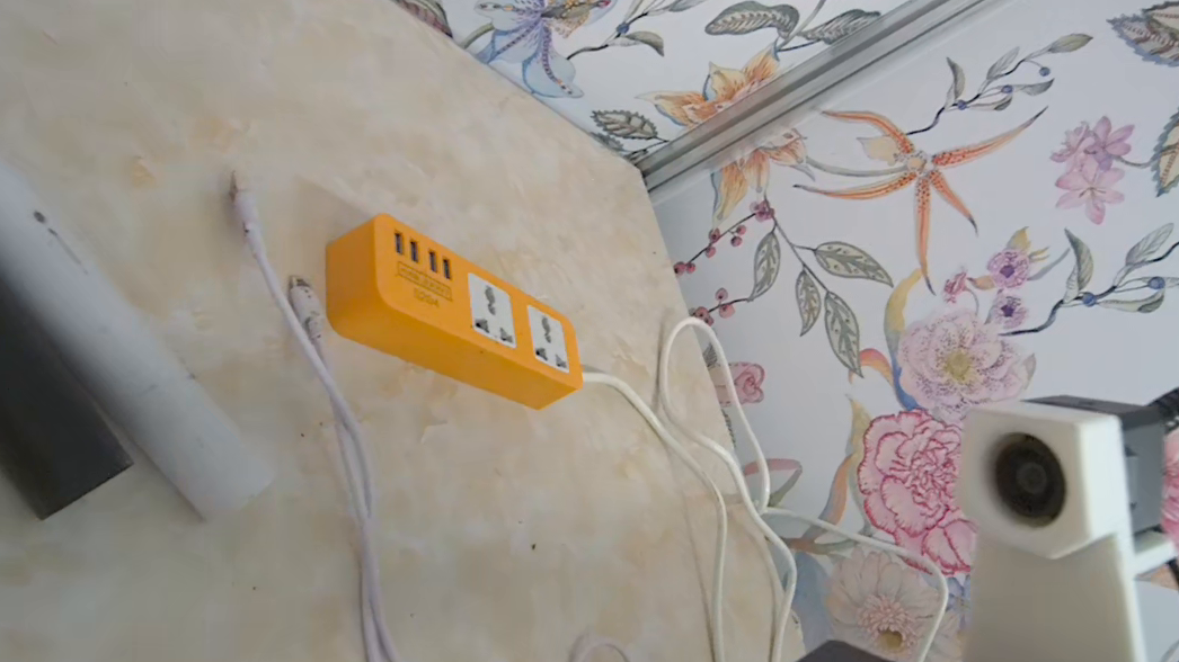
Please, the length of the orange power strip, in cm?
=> A ruler laid along the orange power strip would read about 15.5 centimetres.
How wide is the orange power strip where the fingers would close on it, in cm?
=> The true width of the orange power strip is 5.6 centimetres.
